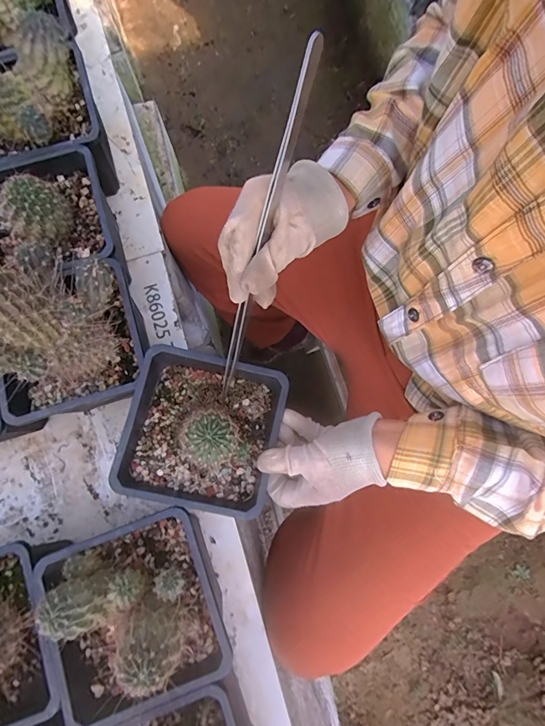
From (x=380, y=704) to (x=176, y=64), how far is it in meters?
1.739

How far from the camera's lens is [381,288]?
38.5cm

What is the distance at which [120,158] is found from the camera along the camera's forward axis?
540 mm

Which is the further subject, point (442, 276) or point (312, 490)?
point (312, 490)

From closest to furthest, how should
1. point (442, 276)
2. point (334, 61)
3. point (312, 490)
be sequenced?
point (442, 276) → point (312, 490) → point (334, 61)

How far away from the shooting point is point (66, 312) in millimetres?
322

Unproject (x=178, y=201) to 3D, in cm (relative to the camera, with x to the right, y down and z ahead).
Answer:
(-13.0, -22.4, 52.7)

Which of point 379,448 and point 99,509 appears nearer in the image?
point 379,448

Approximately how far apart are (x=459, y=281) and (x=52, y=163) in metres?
0.438

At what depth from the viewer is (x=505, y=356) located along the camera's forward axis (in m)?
0.247

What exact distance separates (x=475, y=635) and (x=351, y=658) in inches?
24.51

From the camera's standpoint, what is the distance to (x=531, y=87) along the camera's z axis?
7.70 inches

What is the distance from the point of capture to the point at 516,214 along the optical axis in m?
0.203

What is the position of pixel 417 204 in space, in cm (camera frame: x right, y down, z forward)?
(11.0, -12.0, 28.9)

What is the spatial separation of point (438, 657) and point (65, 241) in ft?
3.404

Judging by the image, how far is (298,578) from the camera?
0.422 m

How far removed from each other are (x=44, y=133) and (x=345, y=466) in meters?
0.452

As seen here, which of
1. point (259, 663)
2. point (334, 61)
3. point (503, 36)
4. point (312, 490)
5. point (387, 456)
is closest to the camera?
point (503, 36)

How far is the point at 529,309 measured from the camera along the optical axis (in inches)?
8.69

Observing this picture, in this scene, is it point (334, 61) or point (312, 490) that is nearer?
point (312, 490)

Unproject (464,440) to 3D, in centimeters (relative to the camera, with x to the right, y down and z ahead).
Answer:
(15.3, 6.1, 30.4)

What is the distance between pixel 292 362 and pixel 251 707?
71.3 centimetres

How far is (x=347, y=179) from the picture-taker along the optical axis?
301 mm
